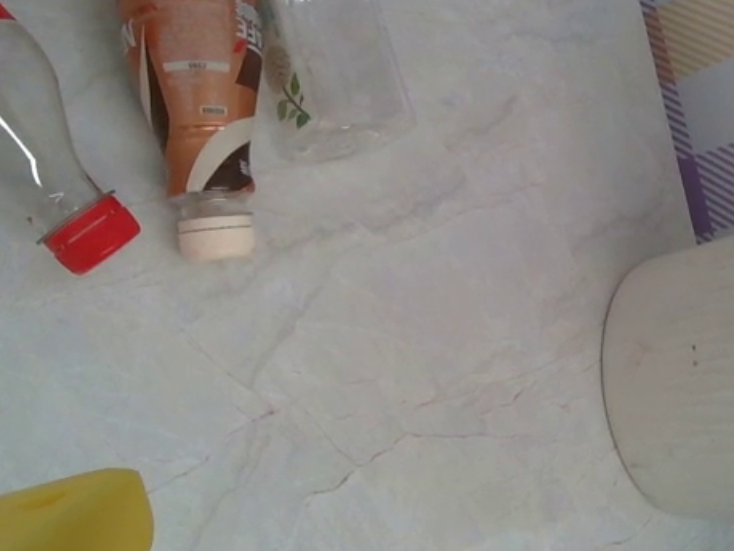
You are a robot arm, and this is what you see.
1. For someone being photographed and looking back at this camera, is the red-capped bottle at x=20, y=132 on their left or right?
Right.
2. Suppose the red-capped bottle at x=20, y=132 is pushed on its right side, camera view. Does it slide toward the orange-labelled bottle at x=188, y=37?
No.
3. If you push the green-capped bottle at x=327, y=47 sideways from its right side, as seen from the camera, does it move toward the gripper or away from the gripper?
Away from the gripper.
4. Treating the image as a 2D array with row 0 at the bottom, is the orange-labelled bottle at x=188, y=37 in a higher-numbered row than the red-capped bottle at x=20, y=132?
Yes.
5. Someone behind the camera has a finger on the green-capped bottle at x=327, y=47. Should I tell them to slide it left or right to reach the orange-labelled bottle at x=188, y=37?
Left.
